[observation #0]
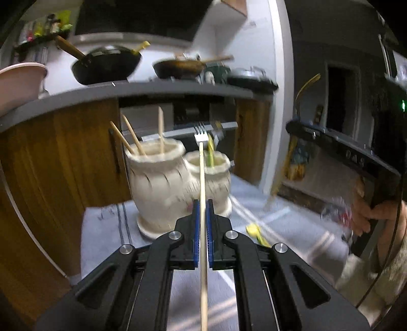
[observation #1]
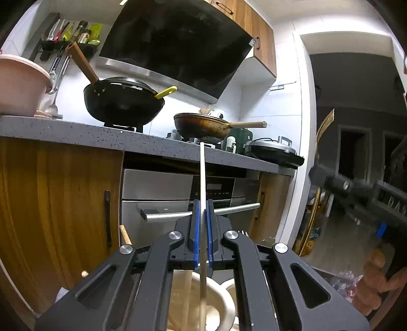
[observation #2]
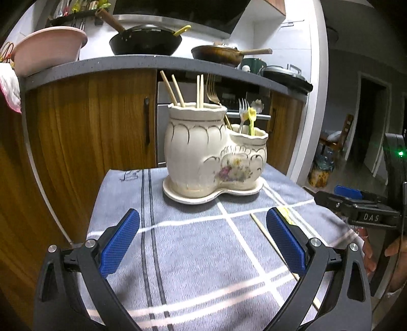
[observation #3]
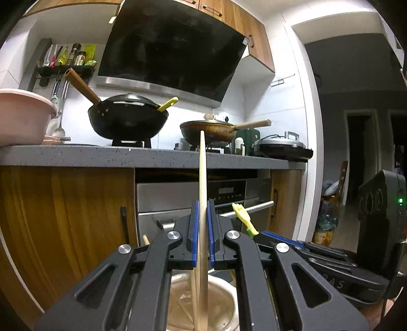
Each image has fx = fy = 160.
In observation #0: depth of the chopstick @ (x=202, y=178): 14.8 centimetres.
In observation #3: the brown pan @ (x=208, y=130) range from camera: 73.4 centimetres.
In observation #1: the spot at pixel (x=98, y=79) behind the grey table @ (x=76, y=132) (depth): 11.8 centimetres.
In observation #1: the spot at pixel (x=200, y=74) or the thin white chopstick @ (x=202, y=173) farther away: The spot at pixel (x=200, y=74).
